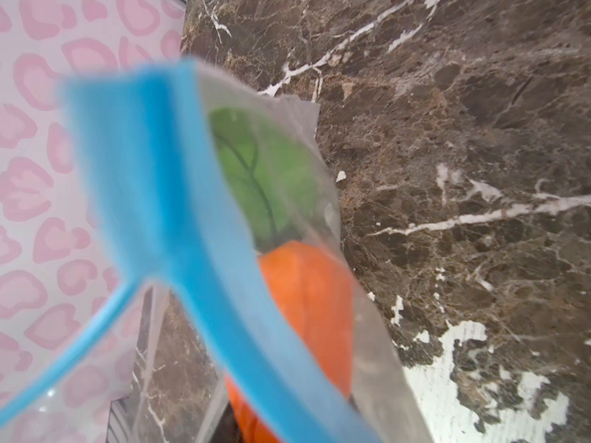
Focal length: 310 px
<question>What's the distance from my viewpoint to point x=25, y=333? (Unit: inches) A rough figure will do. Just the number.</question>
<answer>18</answer>
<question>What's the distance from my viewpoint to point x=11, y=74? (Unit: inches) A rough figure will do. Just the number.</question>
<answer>17</answer>
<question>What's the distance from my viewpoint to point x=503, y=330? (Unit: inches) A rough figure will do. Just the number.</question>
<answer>7</answer>
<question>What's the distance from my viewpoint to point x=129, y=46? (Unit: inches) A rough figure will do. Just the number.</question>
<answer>21</answer>
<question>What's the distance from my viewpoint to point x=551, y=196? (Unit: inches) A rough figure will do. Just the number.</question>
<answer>7</answer>
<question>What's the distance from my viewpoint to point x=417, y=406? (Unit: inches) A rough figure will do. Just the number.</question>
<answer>8</answer>
